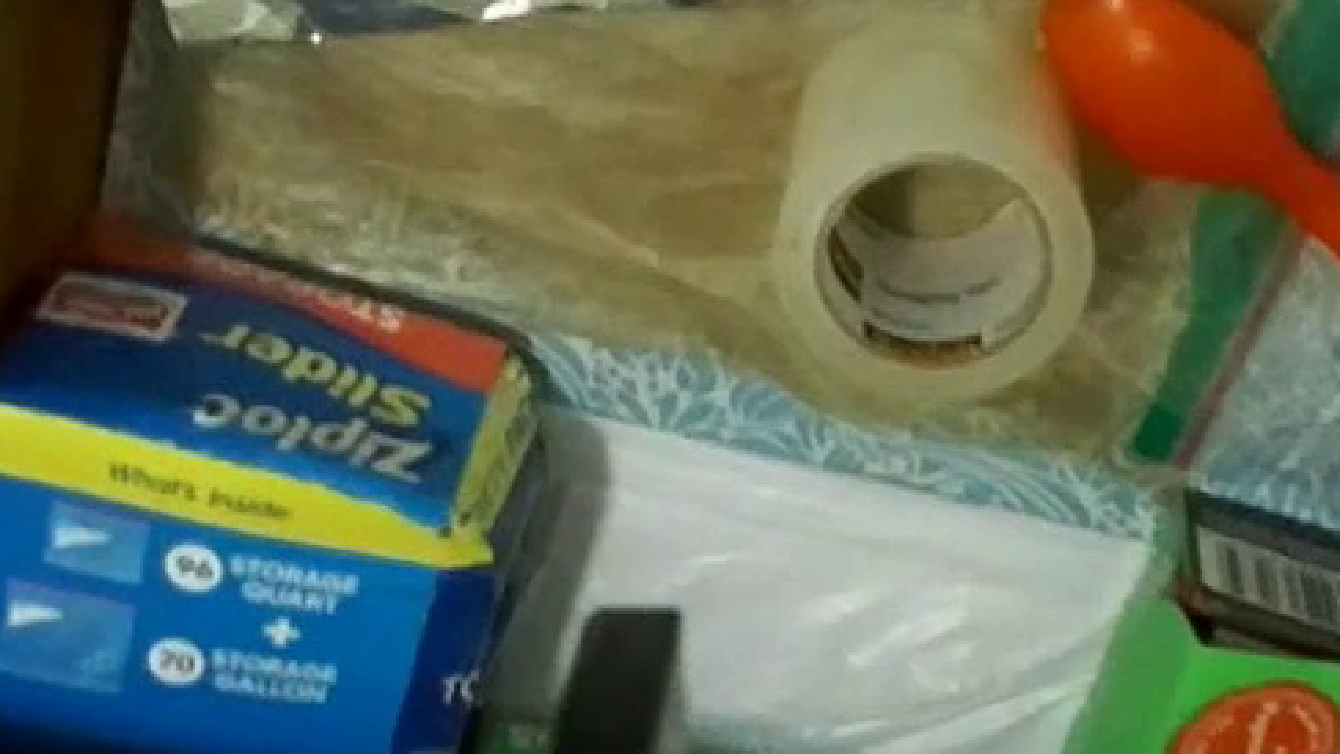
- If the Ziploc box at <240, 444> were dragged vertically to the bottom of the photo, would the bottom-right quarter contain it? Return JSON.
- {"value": "no"}
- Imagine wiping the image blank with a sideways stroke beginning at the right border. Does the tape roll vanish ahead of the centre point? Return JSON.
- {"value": "yes"}
